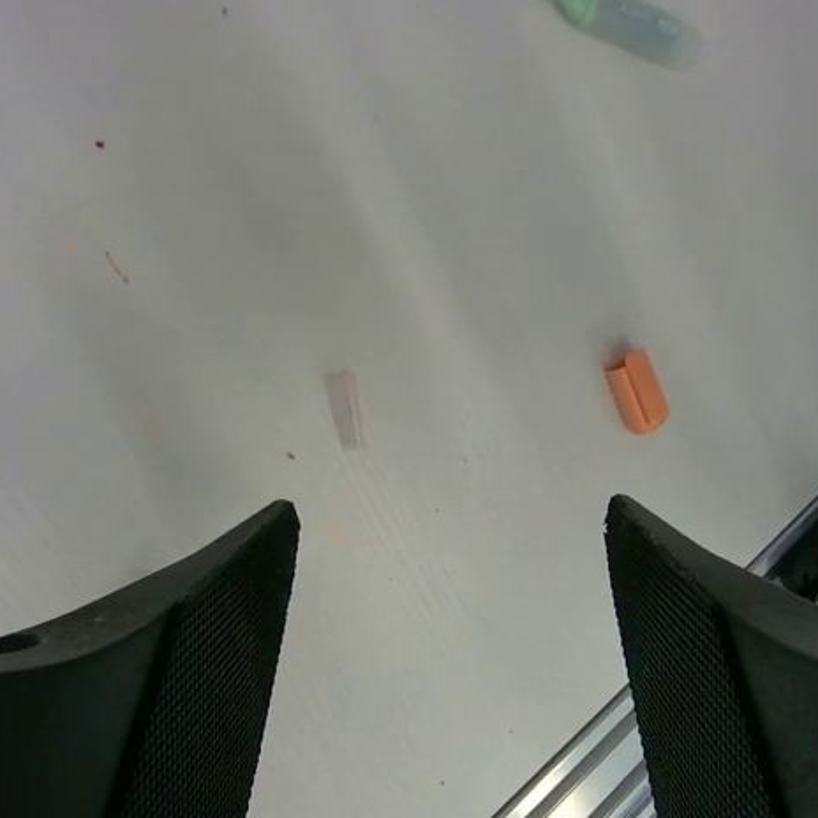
[INFO] left or right from the gripper to the mint green tube: Right
[INFO] the mint green tube forward distance from tips along the gripper's axis: 31 cm
